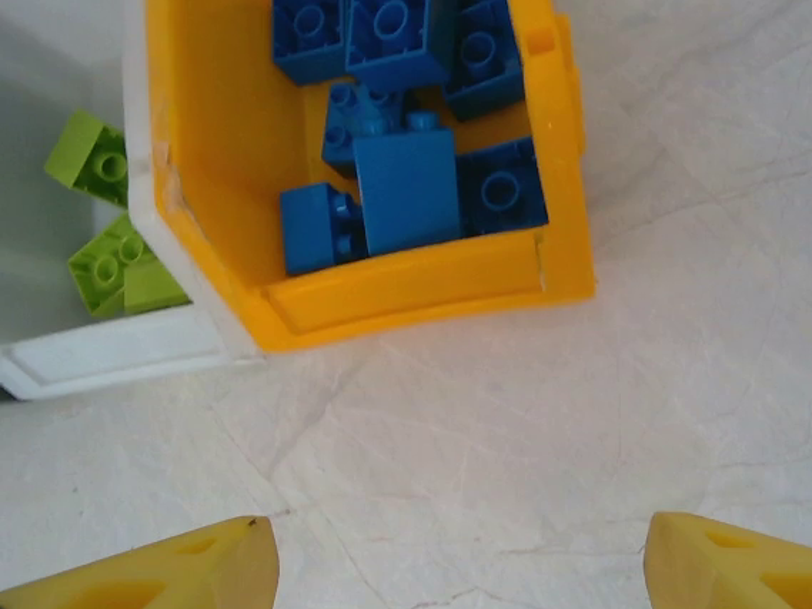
distance from fingertips to the orange bin at (428, 285) (mm)	100
